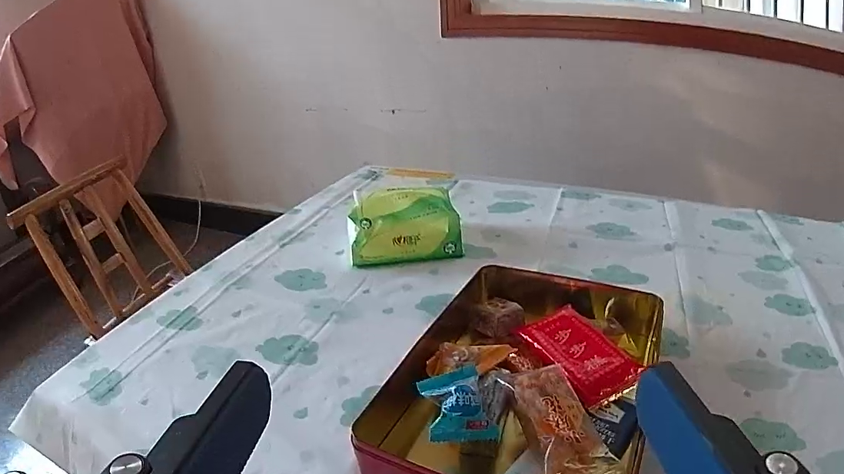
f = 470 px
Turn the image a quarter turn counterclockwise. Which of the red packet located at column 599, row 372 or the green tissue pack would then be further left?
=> The green tissue pack.
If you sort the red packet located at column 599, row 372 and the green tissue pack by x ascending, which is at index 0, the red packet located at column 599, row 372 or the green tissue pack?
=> The green tissue pack.
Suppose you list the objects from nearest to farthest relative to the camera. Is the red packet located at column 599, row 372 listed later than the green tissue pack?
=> No.
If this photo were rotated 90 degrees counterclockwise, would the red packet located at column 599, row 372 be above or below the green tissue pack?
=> Above.
